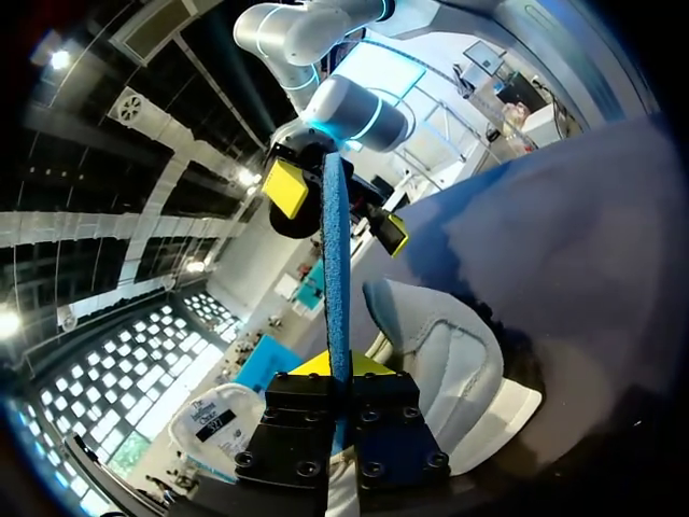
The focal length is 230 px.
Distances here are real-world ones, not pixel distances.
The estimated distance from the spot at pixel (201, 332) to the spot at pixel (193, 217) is 3.9 metres.
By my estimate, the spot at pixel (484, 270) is 0.2 metres from the camera.
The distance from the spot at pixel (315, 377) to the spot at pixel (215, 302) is 8.9 metres.
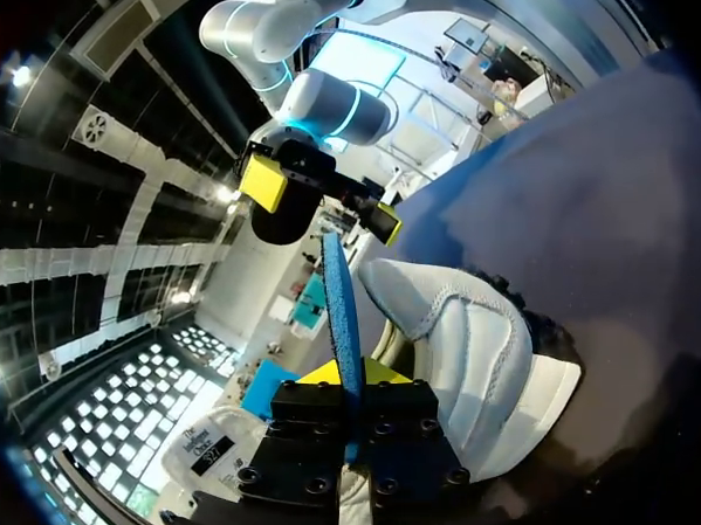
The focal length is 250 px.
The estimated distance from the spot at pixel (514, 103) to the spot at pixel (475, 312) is 2.4 metres.
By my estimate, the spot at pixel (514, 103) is 1.4 metres from the camera.
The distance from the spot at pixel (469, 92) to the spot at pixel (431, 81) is 0.6 metres.
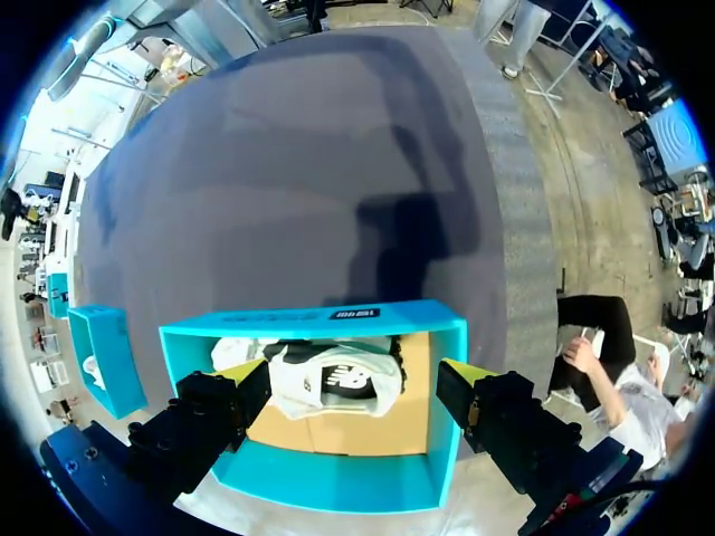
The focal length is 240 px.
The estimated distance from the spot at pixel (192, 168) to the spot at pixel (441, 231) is 0.5 metres.
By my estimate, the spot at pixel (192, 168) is 0.4 metres from the camera.
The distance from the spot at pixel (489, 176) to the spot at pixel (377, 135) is 0.2 metres.
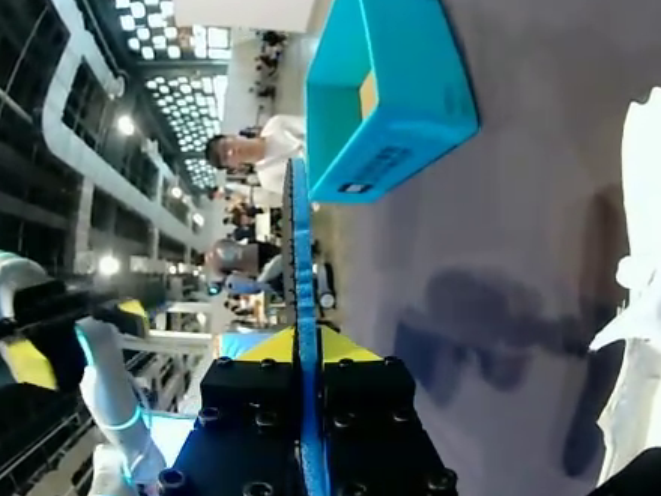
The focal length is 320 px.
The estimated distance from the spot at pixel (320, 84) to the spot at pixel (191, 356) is 7.3 metres.
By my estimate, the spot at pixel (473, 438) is 0.3 metres from the camera.
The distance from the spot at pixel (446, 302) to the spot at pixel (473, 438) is 0.2 metres.
